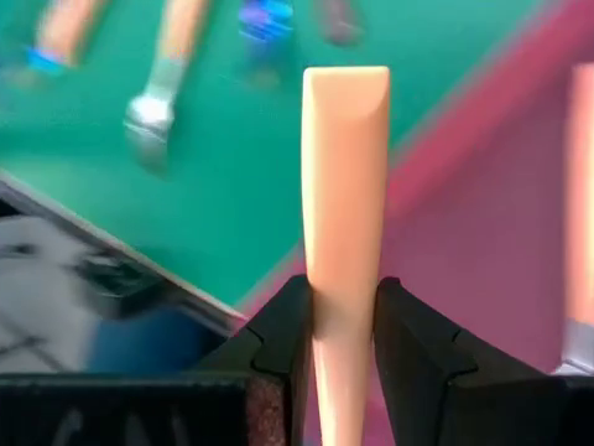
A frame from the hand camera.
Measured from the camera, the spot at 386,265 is 241mm away.
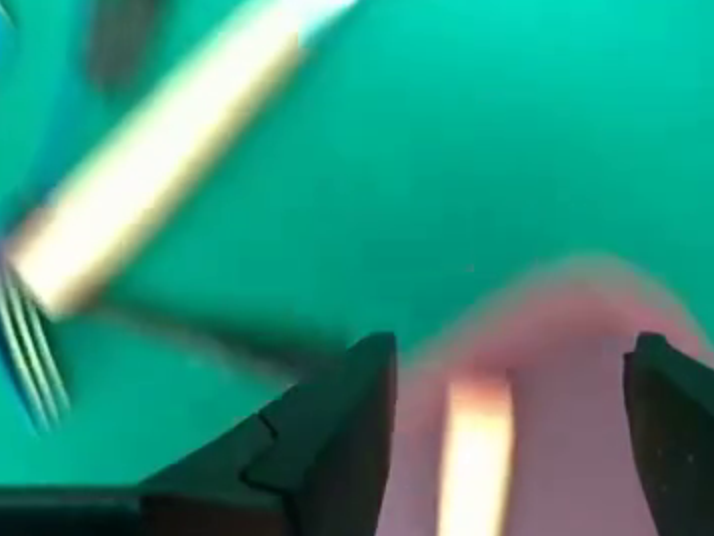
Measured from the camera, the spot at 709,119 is 184mm away.
